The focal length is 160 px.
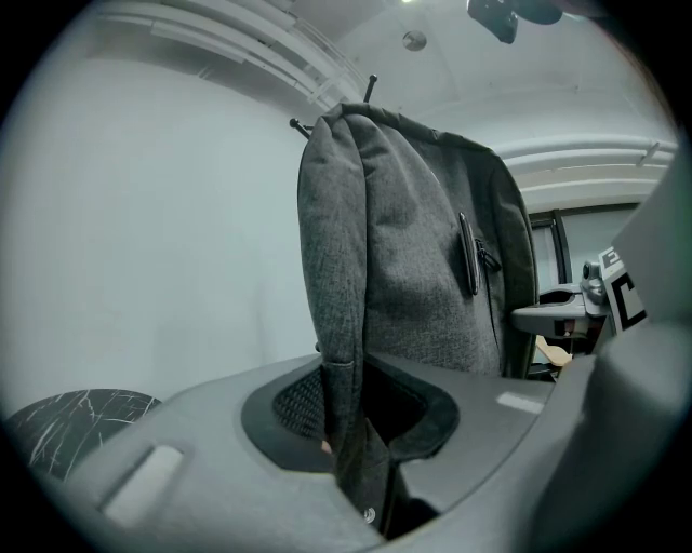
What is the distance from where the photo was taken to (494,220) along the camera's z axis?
0.159 m

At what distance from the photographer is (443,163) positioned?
16.2cm

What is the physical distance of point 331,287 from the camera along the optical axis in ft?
0.288

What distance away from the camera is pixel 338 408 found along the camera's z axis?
0.253 ft

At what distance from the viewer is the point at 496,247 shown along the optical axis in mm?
158

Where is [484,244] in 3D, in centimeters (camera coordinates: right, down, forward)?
(16.5, -3.6, 15.8)

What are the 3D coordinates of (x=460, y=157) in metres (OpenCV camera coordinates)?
(0.152, -0.157, 0.163)

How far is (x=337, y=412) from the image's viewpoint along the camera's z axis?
77 mm

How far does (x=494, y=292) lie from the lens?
0.486ft

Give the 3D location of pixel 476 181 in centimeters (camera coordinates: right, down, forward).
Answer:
(17.1, -12.2, 16.3)

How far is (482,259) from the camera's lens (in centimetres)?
15.4

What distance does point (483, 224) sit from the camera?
161 mm
